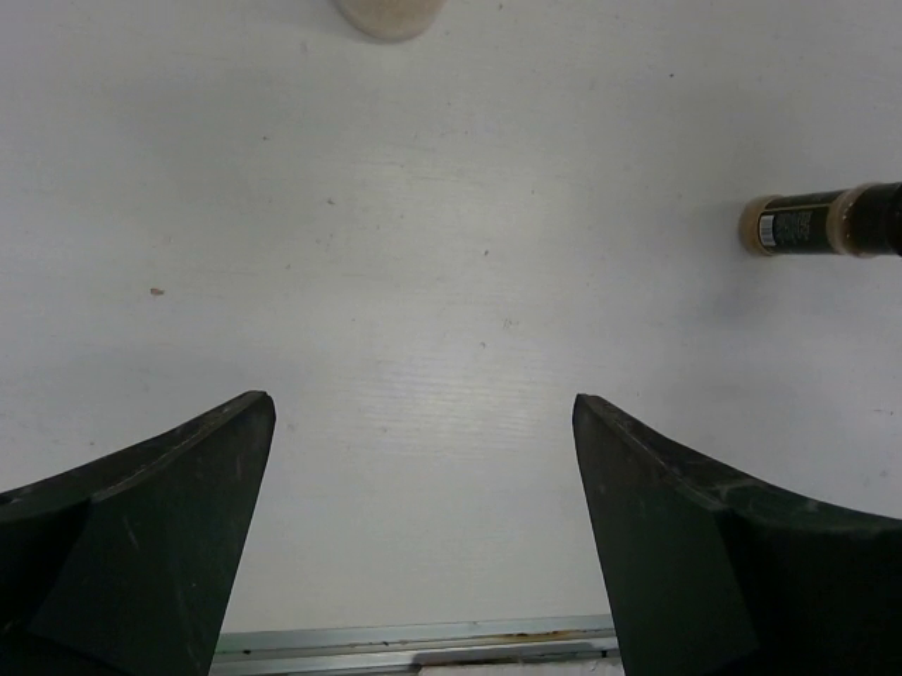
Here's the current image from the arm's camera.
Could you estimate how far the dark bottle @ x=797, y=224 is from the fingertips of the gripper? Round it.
29 cm
